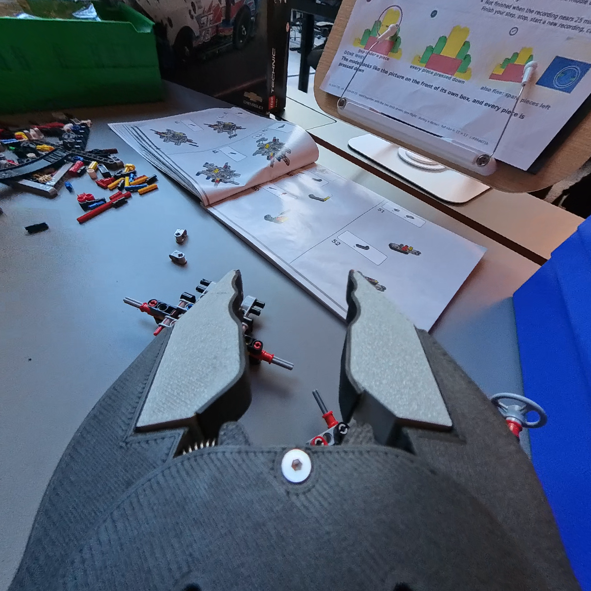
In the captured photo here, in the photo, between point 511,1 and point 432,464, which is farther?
point 511,1

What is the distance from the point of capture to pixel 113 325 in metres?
0.191

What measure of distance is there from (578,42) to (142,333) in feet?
1.516

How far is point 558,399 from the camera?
0.157m

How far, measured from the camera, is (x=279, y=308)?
0.215 m

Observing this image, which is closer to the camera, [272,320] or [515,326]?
[272,320]

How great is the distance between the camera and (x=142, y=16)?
16.64 inches

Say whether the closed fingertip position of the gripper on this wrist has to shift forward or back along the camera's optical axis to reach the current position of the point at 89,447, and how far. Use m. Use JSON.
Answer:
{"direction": "back", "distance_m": 0.097}

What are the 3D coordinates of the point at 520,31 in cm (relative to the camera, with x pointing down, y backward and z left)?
(-26.2, -24.7, -22.4)

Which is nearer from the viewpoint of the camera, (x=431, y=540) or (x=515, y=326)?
(x=431, y=540)

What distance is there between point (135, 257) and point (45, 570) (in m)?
0.236

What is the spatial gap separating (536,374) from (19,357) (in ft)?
1.207

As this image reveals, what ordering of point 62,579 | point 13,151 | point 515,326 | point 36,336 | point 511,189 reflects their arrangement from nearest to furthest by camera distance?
point 62,579, point 36,336, point 515,326, point 511,189, point 13,151

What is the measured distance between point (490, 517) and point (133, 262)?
0.891ft

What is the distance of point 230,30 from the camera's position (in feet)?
1.372

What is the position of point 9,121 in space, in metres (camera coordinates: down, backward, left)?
(-0.257, -0.365, 0.422)

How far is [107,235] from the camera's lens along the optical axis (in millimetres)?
247

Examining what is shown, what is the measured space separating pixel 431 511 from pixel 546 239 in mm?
423

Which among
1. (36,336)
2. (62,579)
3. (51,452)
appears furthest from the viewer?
(36,336)

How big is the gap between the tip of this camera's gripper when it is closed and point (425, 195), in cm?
30.9

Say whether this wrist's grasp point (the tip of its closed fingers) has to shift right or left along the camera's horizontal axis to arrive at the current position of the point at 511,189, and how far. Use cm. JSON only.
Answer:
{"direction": "right", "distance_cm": 23.9}

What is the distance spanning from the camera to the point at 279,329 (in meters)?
0.202

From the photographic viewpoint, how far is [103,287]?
8.28 inches

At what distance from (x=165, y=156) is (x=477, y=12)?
38.6 centimetres

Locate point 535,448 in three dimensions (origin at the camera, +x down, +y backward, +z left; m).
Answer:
(0.100, -0.161, -0.156)

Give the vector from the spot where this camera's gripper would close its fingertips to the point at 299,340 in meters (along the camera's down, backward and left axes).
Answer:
(0.050, -0.045, -0.003)

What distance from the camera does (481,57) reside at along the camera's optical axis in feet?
0.868
